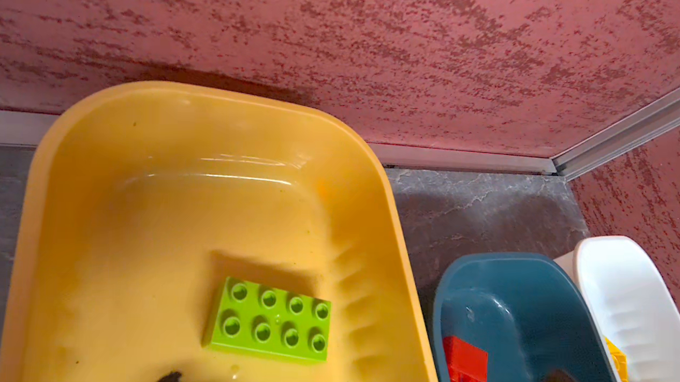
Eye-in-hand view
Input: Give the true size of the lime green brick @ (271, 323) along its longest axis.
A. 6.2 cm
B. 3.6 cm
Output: A
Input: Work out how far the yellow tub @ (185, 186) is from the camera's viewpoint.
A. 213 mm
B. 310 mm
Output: A
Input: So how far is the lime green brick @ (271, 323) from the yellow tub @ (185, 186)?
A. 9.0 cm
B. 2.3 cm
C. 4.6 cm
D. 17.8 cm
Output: A
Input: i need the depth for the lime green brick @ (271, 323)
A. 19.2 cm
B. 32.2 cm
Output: A
